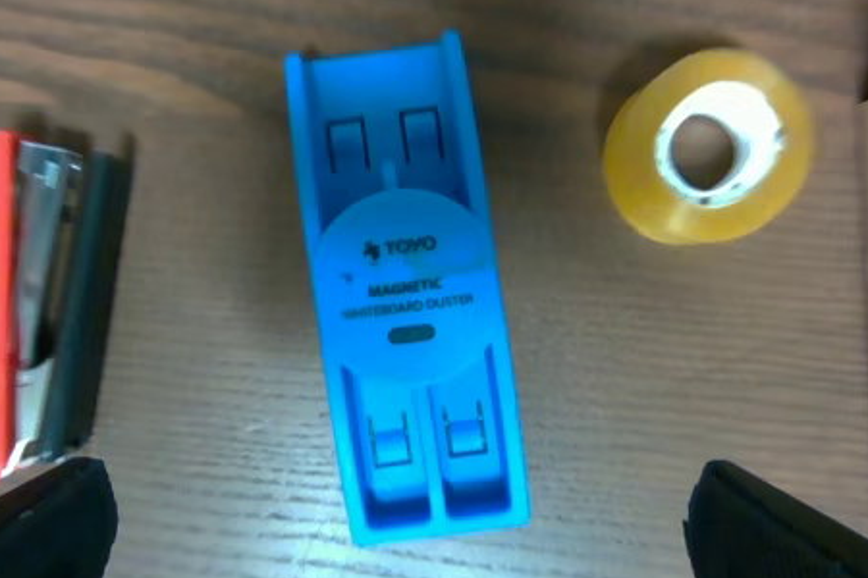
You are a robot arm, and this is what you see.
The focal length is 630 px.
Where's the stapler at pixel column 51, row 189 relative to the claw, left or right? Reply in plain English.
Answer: For alignment with the stapler at pixel column 51, row 189, the direction of travel is left.
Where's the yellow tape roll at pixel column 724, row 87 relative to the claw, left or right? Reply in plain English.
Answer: For alignment with the yellow tape roll at pixel column 724, row 87, the direction of travel is right.
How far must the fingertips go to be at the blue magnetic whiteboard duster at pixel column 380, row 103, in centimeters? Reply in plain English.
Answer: Right now, the blue magnetic whiteboard duster at pixel column 380, row 103 is 12.6 cm from the gripper tips.
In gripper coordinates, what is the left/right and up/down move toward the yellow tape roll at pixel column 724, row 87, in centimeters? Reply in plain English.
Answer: Aligning the claw with the yellow tape roll at pixel column 724, row 87 in the end effector's frame takes 9.5 cm right and 4.2 cm up.
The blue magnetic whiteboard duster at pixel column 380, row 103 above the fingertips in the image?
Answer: Yes.
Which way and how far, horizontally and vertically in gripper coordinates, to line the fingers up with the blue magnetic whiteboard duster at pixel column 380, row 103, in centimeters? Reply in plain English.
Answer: To line the gripper up with the blue magnetic whiteboard duster at pixel column 380, row 103 in its own frame, it should move 0.4 cm left and 3.6 cm up.
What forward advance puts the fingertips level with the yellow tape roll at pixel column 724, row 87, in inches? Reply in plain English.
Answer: Only counting the approach direction, the yellow tape roll at pixel column 724, row 87 is forward of the fingertip plane by 4.5 in.
